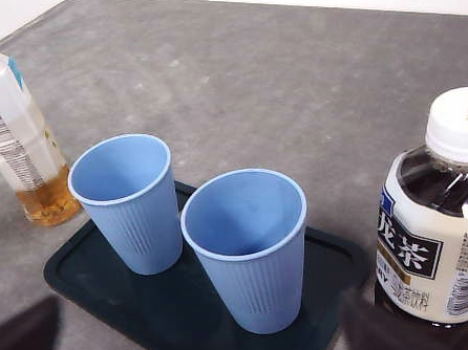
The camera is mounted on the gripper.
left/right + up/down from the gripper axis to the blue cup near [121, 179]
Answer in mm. left by 68 mm, then down by 62 mm
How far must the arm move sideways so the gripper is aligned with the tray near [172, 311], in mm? left by 23 mm
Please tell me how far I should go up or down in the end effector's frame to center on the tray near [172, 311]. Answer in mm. down by 159 mm
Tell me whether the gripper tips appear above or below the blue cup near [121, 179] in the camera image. below
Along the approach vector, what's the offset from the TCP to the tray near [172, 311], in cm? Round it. 22 cm
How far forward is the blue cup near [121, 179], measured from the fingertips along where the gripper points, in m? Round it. 0.28 m
